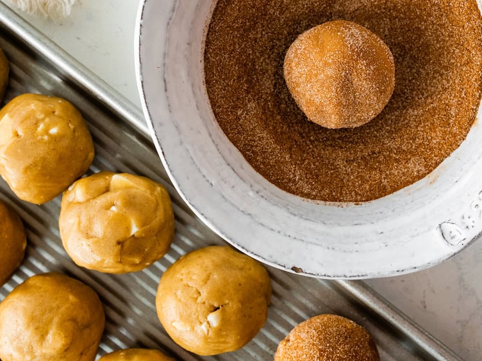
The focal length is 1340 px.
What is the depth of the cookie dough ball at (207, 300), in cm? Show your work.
Edges: (155, 300), (270, 300)
Actual size ≈ 4.8 cm
Size in pixels = 270 - 155 = 115 px
Depth = focal length * actual size / size in pixels = 1340 * 4.8 / 115 = 55.9 cm
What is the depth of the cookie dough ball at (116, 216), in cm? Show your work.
Edges: (58, 222), (174, 222)
Actual size ≈ 4.8 cm
Size in pixels = 174 - 58 = 116 px
Depth = focal length * actual size / size in pixels = 1340 * 4.8 / 116 = 55.4 cm
